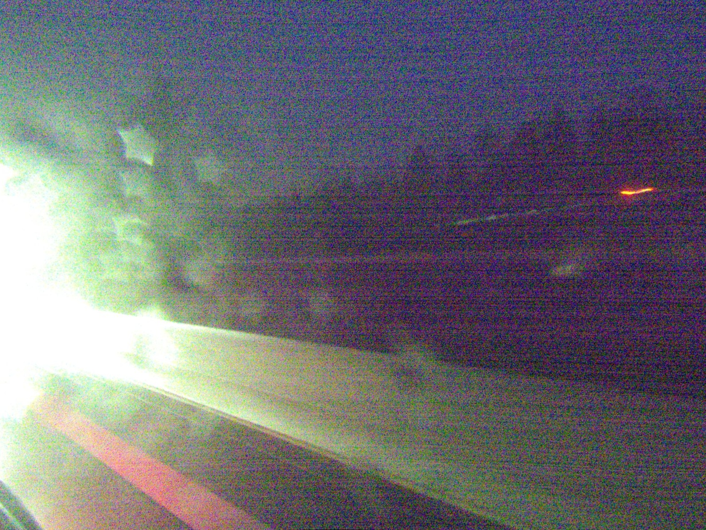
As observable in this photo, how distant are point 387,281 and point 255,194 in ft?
8.20

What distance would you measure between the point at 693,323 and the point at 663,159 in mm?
36729

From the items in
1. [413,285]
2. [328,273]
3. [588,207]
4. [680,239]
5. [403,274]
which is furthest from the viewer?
[588,207]

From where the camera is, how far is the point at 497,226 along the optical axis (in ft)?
154

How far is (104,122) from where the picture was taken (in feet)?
4.96

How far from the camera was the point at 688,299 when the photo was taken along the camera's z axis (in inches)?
120

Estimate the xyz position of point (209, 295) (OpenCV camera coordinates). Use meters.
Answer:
(-2.08, 0.43, 6.31)

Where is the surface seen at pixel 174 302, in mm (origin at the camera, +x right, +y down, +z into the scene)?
(-2740, 556, 6650)

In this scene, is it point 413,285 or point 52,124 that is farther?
point 413,285

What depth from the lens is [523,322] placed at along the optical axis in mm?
3349

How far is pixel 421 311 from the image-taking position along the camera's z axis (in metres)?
4.02

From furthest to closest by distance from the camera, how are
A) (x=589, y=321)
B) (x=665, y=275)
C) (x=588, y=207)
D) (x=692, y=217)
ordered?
(x=588, y=207) > (x=692, y=217) > (x=665, y=275) > (x=589, y=321)

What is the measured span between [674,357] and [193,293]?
5.91 m

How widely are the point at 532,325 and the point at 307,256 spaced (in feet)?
11.8

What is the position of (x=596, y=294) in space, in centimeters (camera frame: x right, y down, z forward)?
(177, 21, 325)

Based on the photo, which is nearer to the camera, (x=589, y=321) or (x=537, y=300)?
(x=589, y=321)

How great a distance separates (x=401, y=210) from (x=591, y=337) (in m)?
48.0

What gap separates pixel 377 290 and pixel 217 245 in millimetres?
68491

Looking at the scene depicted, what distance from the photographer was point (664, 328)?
2808mm

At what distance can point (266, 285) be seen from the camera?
6009mm

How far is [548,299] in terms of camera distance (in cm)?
349

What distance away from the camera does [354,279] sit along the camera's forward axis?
5.18m
